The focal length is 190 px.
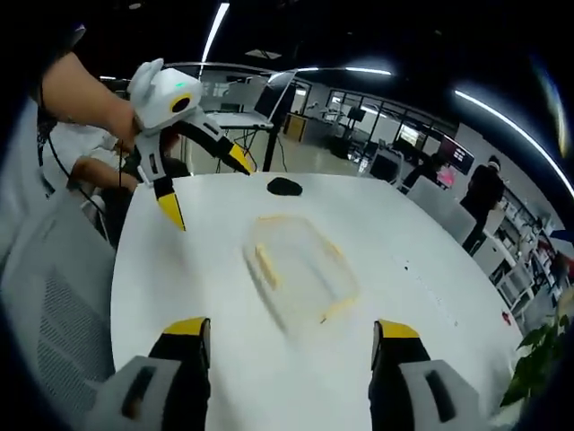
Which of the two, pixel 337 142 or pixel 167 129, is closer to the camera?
pixel 167 129

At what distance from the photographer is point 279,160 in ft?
10.30

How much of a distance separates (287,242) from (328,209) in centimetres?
20.5

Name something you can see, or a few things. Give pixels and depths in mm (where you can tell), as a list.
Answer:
- mesh chair (49,297)
- container (300,266): 333 mm
- tabletop (179,269): 261 mm

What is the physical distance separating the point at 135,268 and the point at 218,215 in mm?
208

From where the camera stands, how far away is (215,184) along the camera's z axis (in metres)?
0.49

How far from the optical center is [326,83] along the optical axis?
14.893 ft

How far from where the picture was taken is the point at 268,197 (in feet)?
1.63

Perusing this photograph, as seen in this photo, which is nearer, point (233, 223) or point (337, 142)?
point (233, 223)

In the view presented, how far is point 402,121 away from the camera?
394.6 cm

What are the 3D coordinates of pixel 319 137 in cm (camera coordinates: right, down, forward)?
(85.4, -248.5, 466.0)

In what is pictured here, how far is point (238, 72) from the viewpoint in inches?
158.45

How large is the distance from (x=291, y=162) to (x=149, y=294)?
3260mm

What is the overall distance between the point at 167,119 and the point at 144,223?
252 millimetres

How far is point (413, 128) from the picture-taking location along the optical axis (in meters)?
3.83

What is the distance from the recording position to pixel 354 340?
0.773ft

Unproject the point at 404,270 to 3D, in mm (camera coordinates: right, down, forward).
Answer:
(286, 101, 392)

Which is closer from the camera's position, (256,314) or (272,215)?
(256,314)
